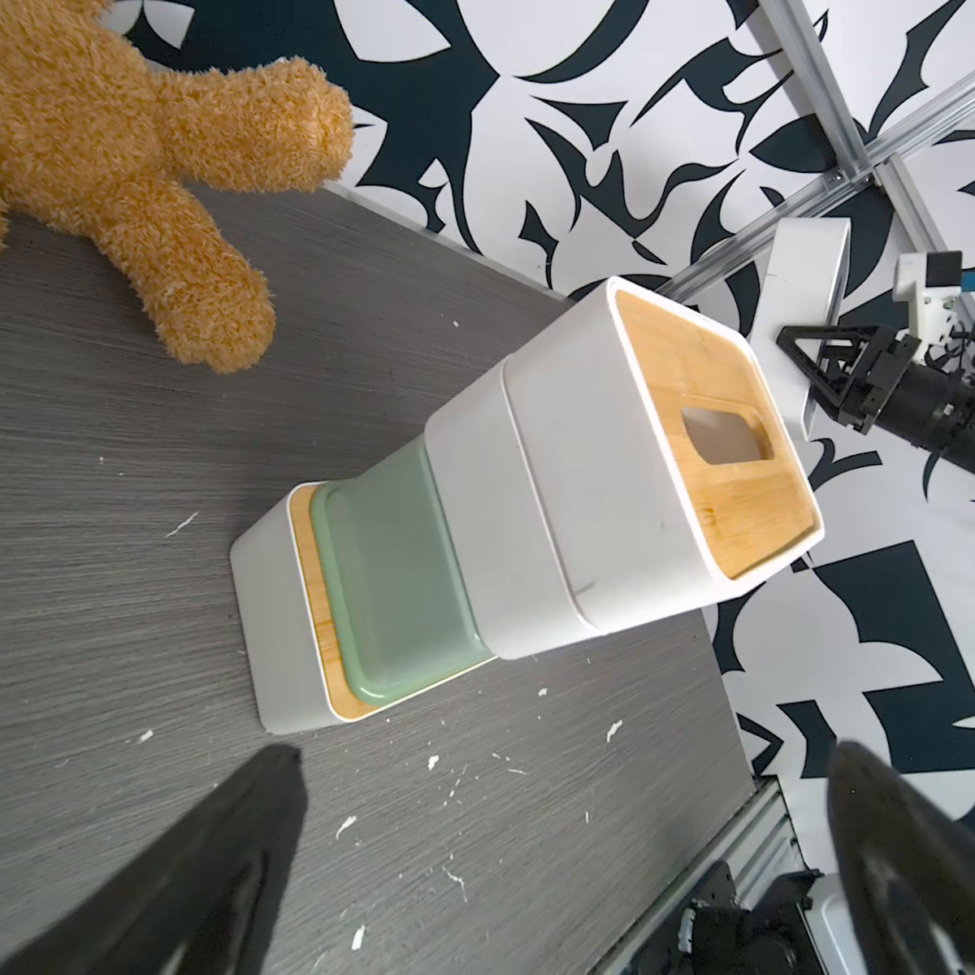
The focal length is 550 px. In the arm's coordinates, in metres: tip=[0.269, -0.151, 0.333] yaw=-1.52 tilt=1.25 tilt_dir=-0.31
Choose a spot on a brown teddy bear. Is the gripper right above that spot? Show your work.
Brown teddy bear: at (25, 113)
Spot straight below the gripper: (92, 850)
Gap right in the image ≈ -0.179 m
Gap up in the image ≈ 0.311 m
Image right, in the arm's axes = (cos(yaw), sin(yaw)) = (cos(-1.52), sin(-1.52)) = (0.051, -0.999)
Image up, in the arm's axes = (-sin(yaw), cos(yaw)) = (0.999, 0.051)
Move = gap right * image right + gap up * image up = -0.179 * (0.051, -0.999) + 0.311 * (0.999, 0.051) = (0.302, 0.195) m
New position = tip + move = (0.269, -0.151) + (0.302, 0.195) = (0.571, 0.044) m
Distance to move = sqrt(0.302^2 + 0.195^2) = 0.359 m
Lined up (within 0.02 m)? 0.359 >= 0.02, so no
